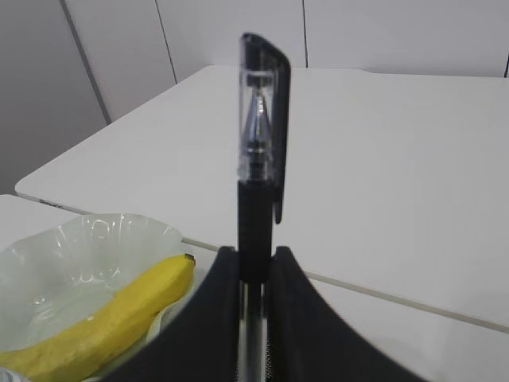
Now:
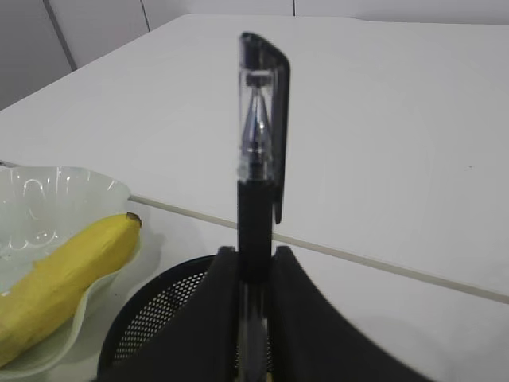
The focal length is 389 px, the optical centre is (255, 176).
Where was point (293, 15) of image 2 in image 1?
[306, 67]
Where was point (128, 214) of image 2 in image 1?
[186, 255]
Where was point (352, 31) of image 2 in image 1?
[360, 83]
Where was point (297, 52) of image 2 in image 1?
[312, 103]
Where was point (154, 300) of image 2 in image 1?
hidden
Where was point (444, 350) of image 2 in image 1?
[437, 365]
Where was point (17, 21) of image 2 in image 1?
[57, 70]
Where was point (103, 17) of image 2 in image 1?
[134, 67]
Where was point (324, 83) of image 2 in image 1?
[336, 134]
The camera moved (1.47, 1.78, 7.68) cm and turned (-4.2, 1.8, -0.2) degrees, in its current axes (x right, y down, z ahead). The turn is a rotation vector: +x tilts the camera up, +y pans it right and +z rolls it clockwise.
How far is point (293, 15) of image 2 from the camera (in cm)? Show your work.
Match in image 1: (306, 67)
Lens distortion: small
Corrected for the turn = (306, 67) rotated by (4.2, -1.8, 0.2) degrees = (295, 36)
Parallax in y = 36 − 15 = 21 px
Pixels from centre = 36 − 176 = -140 px
Depth = (focal length × move down − pixels from centre × move ahead) / parallax = (389 × 1.78 − (-140) × 7.68) / 21 = (692.42 − (-1075.2)) / 21 = 1767.62 / 21 = 84.2 cm
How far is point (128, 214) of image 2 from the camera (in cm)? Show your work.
Match in image 1: (186, 255)
Lens distortion: small
Corrected for the turn = (186, 255) rotated by (4.2, -1.8, 0.2) degrees = (174, 226)
Parallax in x = 174 − 128 = 46 px
Pixels from centre = 174 − 255 = -81 px
Depth = (focal length × move right − pixels from centre × move ahead) / parallax = (389 × 1.47 − (-81) × 7.68) / 46 = (571.83 − (-622.08)) / 46 = 1193.91 / 46 = 26.0 cm
